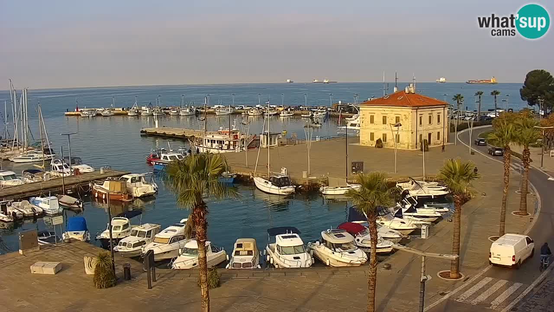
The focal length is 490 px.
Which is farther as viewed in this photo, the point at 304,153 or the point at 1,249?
the point at 304,153

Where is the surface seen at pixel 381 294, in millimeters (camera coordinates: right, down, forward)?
(4539, 5961, 21312)

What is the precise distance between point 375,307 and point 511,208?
20870mm

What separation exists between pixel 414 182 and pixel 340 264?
20.9m

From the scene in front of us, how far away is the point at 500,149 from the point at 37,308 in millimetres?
57899

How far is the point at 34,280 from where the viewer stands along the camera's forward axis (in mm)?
23062

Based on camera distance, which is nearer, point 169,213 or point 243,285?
point 243,285

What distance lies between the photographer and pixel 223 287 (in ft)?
73.0

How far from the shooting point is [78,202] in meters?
48.5

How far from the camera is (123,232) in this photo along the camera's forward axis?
36062 millimetres

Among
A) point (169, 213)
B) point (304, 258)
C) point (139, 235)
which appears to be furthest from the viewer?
point (169, 213)

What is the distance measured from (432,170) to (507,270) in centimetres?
3023

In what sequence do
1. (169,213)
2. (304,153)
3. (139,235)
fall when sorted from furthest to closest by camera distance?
(304,153), (169,213), (139,235)

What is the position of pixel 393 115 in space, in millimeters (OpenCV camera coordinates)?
(16431, -5661, 69688)

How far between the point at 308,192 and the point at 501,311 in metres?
33.1

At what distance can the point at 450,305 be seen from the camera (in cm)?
1984

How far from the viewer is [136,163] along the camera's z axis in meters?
76.3

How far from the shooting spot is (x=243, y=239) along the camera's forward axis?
30062 mm

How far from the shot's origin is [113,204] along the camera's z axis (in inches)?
1998

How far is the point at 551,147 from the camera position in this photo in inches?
2566

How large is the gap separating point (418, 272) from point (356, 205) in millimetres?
7708

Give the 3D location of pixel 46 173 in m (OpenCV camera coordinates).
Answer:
(-27.44, 2.14, 58.78)

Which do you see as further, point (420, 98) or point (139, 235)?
point (420, 98)
